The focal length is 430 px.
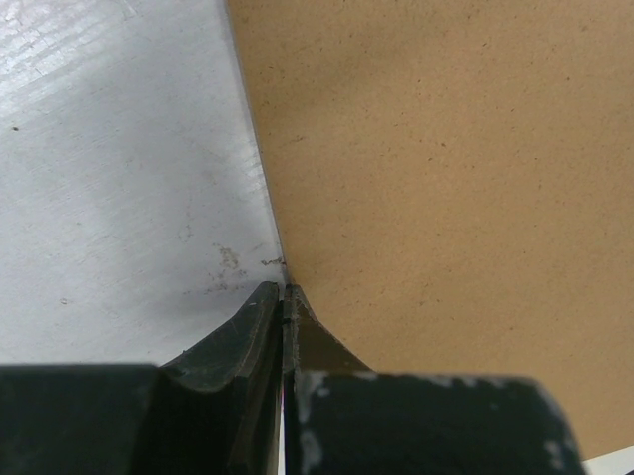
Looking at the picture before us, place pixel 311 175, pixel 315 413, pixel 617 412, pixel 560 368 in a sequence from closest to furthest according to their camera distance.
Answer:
pixel 315 413 → pixel 311 175 → pixel 560 368 → pixel 617 412

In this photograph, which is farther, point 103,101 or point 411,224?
point 411,224

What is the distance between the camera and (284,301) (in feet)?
0.407

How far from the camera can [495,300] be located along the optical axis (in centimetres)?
18.0

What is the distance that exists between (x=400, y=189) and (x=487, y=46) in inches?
1.87

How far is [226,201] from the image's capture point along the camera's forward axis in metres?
0.128

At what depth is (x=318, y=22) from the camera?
0.362ft

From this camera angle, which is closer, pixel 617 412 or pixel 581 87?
pixel 581 87

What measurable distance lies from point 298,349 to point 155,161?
6.6 centimetres

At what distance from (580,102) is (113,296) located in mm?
162

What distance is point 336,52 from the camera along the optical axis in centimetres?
11.5

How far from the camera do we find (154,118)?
110 mm

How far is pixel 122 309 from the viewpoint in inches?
5.24

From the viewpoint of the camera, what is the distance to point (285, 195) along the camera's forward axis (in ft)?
0.431

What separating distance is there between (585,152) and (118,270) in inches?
6.34

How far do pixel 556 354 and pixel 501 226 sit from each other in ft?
0.297

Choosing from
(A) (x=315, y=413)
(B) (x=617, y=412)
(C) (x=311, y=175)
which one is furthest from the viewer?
(B) (x=617, y=412)

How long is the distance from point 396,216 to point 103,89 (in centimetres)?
9.4

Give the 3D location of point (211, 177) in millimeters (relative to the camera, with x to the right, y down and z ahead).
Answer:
(-30, -17, 123)

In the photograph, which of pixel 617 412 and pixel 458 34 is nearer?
pixel 458 34

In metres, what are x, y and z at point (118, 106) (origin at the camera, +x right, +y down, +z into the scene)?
(-0.050, -0.033, 0.106)

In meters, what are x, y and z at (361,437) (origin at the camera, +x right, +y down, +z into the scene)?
(0.003, 0.014, 0.030)

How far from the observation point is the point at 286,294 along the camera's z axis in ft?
0.432
